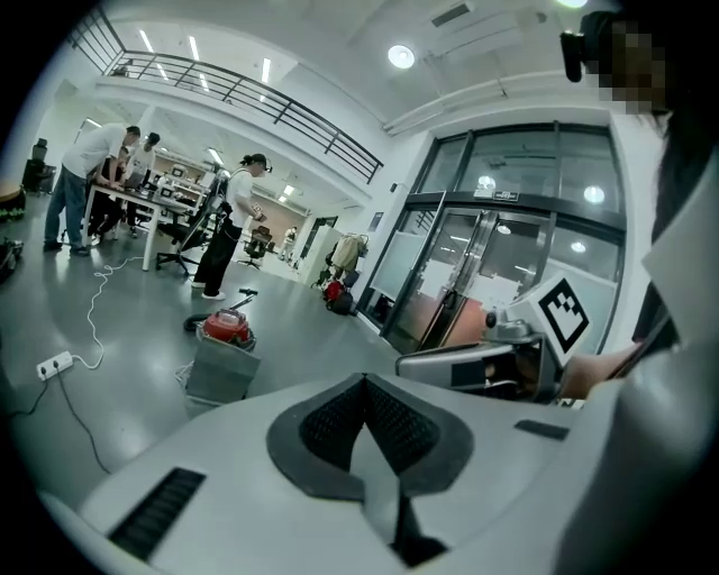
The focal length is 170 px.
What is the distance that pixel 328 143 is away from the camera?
3.205 meters

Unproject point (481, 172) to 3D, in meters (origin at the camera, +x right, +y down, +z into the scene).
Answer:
(2.082, -2.034, 2.269)

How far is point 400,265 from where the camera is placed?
10.038 feet

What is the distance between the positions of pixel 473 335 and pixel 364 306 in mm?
2215

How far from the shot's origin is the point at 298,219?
7551mm

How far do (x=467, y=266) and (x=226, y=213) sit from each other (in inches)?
113.46

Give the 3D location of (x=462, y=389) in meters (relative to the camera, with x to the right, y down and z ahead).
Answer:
(0.088, 0.089, 0.124)

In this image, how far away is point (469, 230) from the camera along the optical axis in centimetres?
213.7

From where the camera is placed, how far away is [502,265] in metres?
1.711

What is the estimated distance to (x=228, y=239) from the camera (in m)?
1.461

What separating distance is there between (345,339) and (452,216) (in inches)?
97.99

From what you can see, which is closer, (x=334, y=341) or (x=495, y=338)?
(x=495, y=338)

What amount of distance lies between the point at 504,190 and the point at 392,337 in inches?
116.90

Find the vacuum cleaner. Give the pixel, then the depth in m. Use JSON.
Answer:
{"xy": [226, 327], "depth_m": 0.674}

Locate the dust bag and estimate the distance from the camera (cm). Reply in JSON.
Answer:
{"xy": [221, 373], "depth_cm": 58.8}

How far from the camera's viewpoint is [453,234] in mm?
2338

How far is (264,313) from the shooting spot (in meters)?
1.832

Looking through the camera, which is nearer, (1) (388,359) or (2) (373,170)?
(1) (388,359)

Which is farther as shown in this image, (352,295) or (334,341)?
(352,295)
